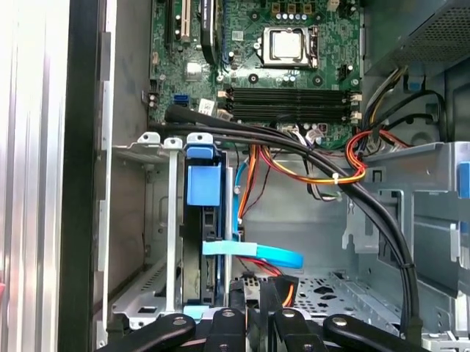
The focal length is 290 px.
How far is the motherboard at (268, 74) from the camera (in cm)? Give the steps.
Real size ≈ 24.9 cm
Edges: (150, 74), (360, 74)
Size in the image = 360 − 150 = 210 px
Distance from the camera = focal length × real size / size in the image = 290 × 24.9 / 210 = 34.4 cm
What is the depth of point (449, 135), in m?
0.34
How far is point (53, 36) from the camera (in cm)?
35.2
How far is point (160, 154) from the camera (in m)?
0.24
